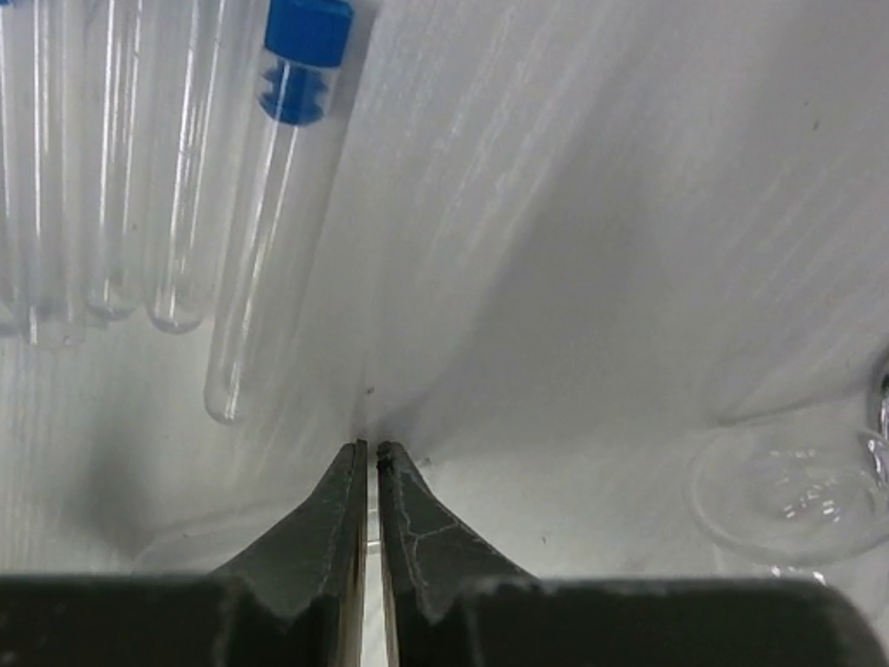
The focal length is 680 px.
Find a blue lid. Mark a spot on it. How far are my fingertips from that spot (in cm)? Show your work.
Where the fingertips would meet: at (372, 456), depth ~ 14.9 cm
Blue lid: at (309, 21), depth ~ 10.2 cm
Forward = object depth - fingertip depth = 10.2 - 14.9 = -4.7 cm
Right of the fingertips ~ -0.9 cm
Down from the fingertips ~ -7.1 cm
Distance = sqrt(forward**2 + right**2 + down**2) = sqrt((-4.7)**2 + (-0.9)**2 + (-7.1)**2) = 8.6 cm
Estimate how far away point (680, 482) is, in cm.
13.9
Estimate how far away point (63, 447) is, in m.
0.17
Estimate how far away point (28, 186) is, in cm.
13.5
